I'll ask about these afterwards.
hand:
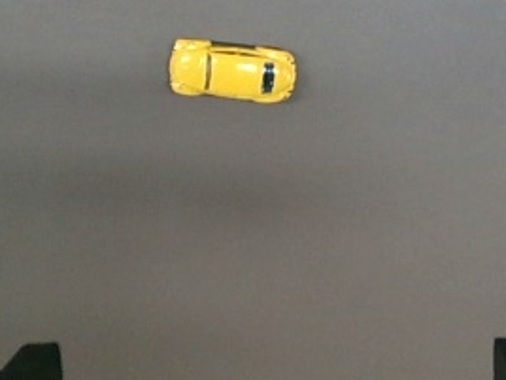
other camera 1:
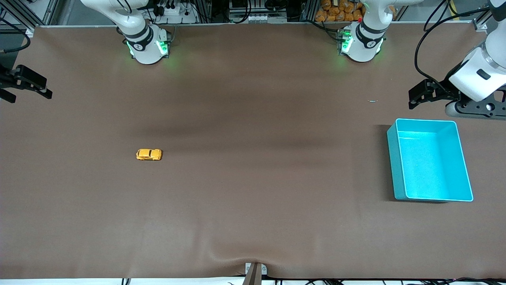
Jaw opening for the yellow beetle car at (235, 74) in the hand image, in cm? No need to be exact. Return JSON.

{"value_cm": 4}

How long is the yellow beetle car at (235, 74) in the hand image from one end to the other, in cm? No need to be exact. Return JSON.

{"value_cm": 10}

